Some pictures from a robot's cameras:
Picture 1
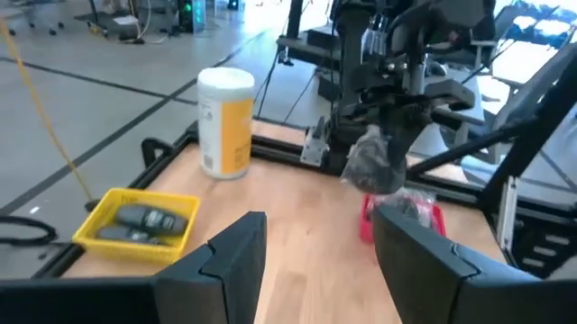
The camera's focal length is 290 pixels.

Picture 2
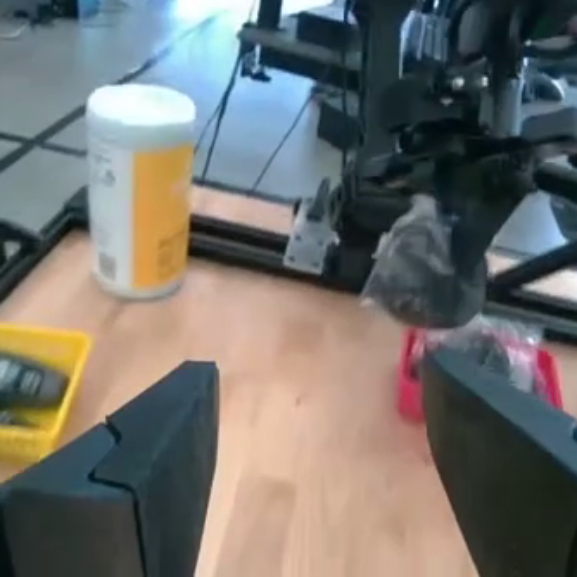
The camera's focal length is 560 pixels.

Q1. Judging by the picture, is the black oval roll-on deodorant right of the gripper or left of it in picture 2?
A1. left

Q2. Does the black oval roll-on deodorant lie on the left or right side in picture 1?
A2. left

